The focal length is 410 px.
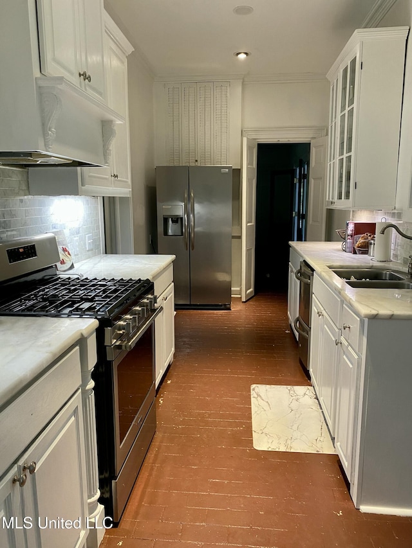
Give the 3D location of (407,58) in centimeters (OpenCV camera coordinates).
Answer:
(136, -146, 278)

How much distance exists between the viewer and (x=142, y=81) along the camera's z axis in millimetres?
4785

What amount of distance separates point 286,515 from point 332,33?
4082 millimetres

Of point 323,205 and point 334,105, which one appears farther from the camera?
point 323,205

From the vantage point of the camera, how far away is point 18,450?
3.47 feet

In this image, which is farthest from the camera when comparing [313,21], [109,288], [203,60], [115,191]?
[203,60]

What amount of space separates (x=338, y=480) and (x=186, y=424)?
941 millimetres

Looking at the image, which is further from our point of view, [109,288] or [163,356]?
[163,356]

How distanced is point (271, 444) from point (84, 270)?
158 centimetres

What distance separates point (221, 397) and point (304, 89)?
4.21m

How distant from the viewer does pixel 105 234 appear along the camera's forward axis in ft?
13.3

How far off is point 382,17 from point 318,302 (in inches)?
97.6

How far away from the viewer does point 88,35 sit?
6.86 ft

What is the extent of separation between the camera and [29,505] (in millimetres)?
1109

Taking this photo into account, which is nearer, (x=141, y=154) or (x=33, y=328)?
(x=33, y=328)

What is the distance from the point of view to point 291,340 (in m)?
4.07

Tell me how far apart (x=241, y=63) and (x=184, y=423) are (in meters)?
4.11

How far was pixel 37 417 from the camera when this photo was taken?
1.16m

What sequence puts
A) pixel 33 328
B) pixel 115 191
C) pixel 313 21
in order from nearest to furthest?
pixel 33 328, pixel 115 191, pixel 313 21

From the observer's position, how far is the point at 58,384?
1288 millimetres

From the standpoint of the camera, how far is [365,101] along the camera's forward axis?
2902 millimetres

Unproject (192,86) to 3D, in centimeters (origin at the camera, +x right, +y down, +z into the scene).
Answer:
(-17, -243, 533)

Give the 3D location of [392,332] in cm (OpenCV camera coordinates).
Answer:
(78, 25, 173)
